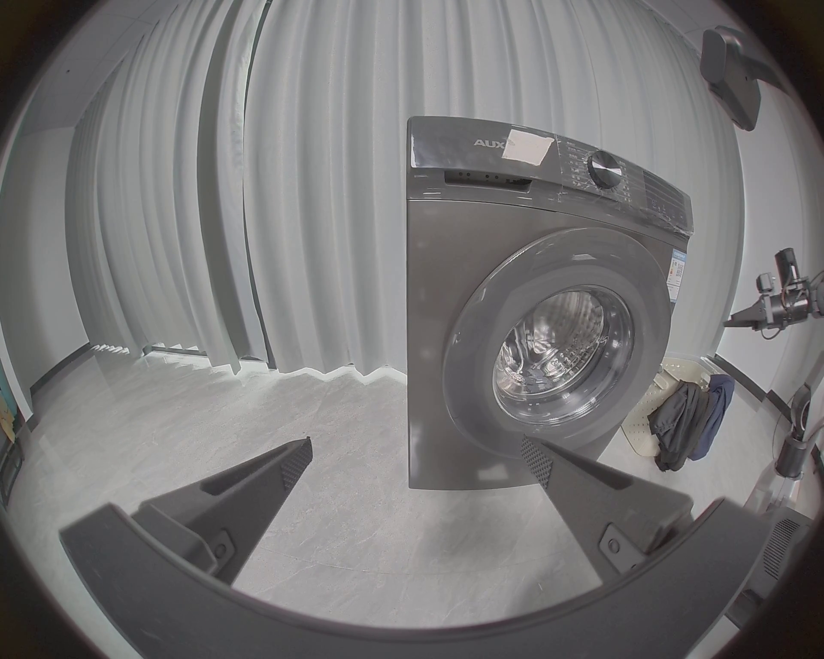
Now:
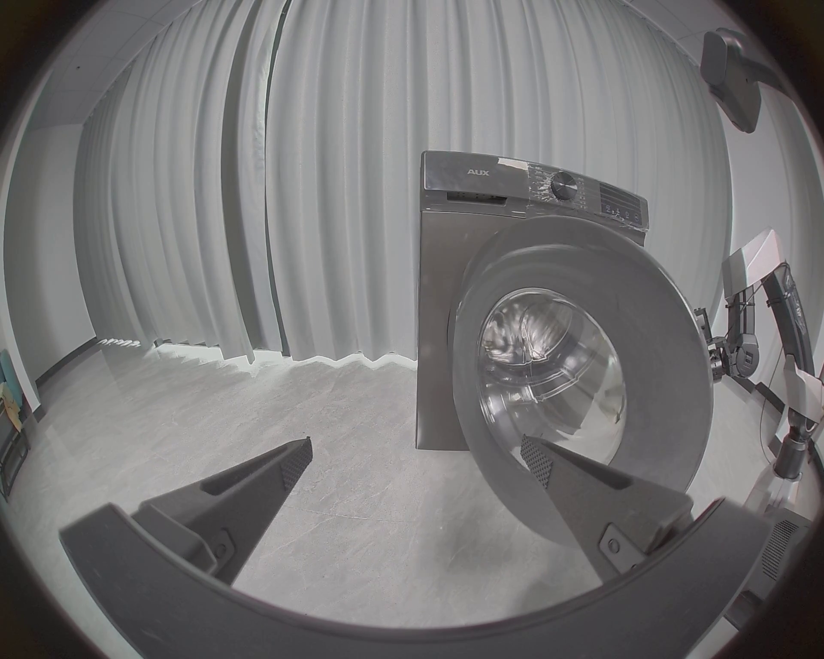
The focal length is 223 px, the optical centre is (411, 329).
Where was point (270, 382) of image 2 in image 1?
[252, 400]
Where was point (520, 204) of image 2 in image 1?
[549, 190]
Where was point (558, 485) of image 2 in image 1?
on the gripper
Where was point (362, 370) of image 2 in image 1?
[352, 386]
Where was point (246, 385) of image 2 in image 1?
[228, 402]
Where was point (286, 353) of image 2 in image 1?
[272, 365]
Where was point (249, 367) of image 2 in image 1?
[233, 380]
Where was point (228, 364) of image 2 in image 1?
[213, 375]
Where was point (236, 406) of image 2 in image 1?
[216, 425]
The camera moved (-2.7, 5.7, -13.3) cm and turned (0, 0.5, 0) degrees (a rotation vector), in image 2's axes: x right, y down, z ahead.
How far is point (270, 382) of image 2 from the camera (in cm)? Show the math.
In image 1: (252, 400)
Lens distortion: too large to triangulate
Depth ≈ 102.6 cm
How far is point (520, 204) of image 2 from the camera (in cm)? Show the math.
In image 1: (549, 190)
Lens distortion: too large to triangulate
Depth ≈ 38.7 cm
